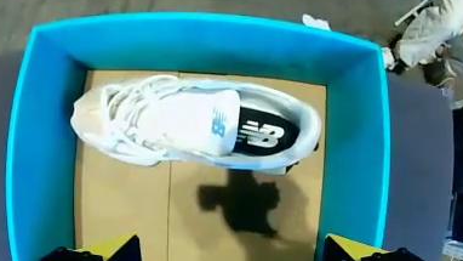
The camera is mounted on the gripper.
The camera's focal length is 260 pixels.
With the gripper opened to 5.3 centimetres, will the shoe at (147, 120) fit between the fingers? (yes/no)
No.
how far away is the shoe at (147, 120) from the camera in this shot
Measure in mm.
I'd estimate 238 millimetres.
